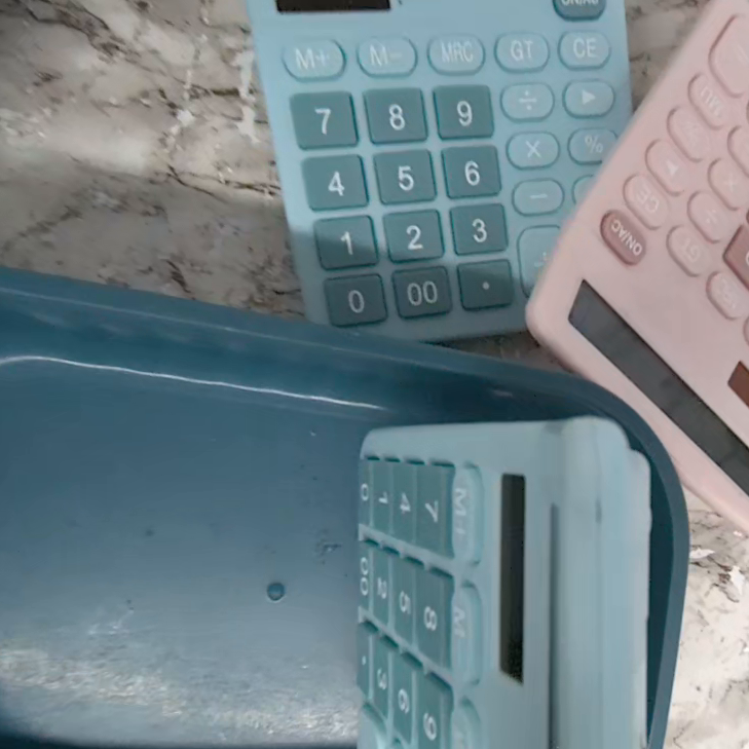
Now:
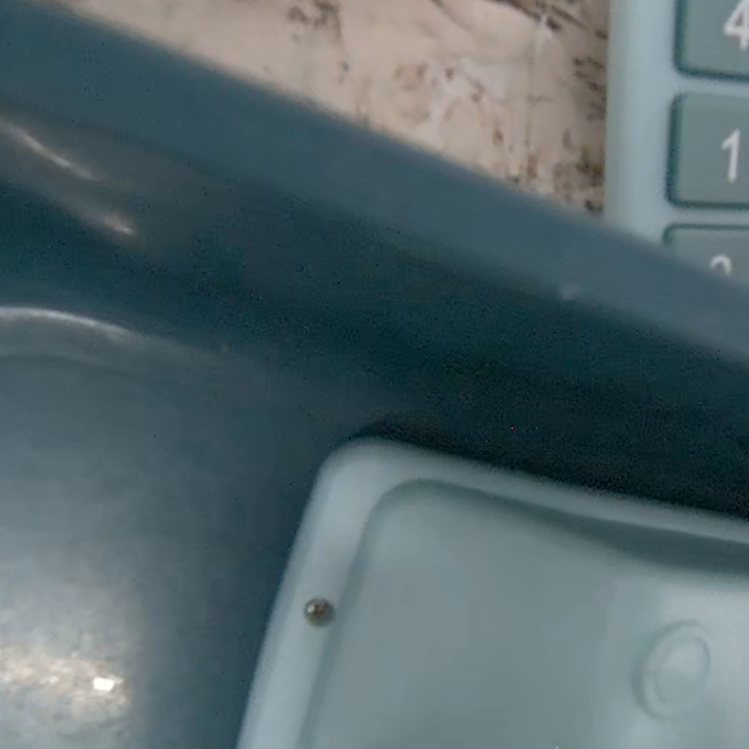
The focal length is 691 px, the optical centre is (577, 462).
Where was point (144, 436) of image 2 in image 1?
[95, 406]
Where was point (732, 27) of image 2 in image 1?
[332, 187]
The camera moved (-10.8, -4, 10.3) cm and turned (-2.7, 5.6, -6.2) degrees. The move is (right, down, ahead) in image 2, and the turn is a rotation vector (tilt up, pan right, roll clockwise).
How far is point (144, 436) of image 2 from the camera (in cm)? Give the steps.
In image 1: (95, 406)
Lens distortion: small
With the camera's turn undone = (95, 406) rotated by (2.7, -5.6, 6.2) degrees = (-5, 307)
Shift in x = -5 - 144 = -149 px
Pixels from centre = -5 - 577 = -582 px
Depth = (focal length × move right - pixels from centre × move ahead) / shift = (691 × (-10.8) - (-582) × 10.3) / (-149) = (-7462.8 - (-5994.6)) / (-149) = -1468.2 / (-149) = 9.9 cm
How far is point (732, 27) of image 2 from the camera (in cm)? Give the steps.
In image 1: (332, 187)
Lens distortion: small, but non-square pixels can throw off triangulation
Depth ≈ 9.9 cm
